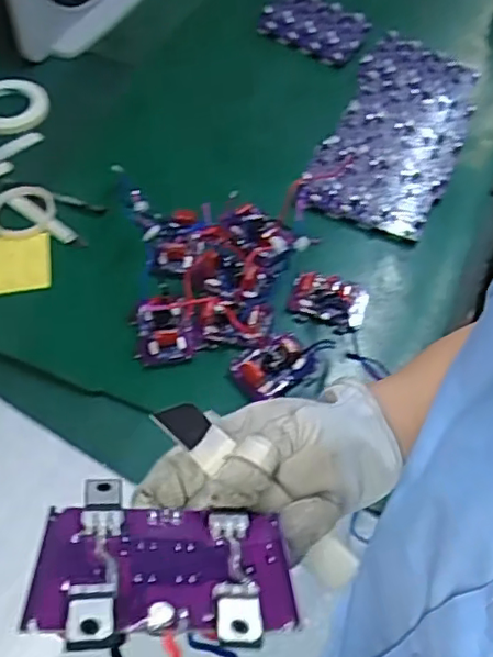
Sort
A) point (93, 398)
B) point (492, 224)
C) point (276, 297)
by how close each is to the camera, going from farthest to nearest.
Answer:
point (492, 224)
point (276, 297)
point (93, 398)

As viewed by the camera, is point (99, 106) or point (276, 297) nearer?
point (276, 297)

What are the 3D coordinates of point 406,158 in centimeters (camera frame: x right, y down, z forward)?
(24.7, -26.1, 100.9)

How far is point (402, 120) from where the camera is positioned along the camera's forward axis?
1.07m

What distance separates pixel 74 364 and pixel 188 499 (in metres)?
0.54

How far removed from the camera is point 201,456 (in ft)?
1.01

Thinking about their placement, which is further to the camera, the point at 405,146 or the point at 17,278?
the point at 405,146

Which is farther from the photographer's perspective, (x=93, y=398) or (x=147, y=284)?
(x=147, y=284)

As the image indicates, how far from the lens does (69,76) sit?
1137mm

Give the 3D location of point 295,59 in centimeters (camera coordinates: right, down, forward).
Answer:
(9.0, -48.7, 118.4)

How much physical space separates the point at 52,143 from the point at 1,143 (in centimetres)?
7.9

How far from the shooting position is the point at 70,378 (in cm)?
80.6

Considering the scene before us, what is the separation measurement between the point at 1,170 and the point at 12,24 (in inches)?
13.44

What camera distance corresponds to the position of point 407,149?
1018mm

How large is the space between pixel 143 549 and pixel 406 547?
144 millimetres

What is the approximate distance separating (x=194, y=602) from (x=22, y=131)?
968mm

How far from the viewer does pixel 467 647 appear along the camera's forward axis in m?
0.27

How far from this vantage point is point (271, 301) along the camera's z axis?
866 millimetres

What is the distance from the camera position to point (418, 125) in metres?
1.05

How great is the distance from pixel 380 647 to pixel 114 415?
0.48 meters

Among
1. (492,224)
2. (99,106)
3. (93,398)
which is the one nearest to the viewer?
(93,398)

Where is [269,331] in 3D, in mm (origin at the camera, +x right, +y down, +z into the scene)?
(30, 3, 852)

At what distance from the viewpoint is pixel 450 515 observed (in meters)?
0.30
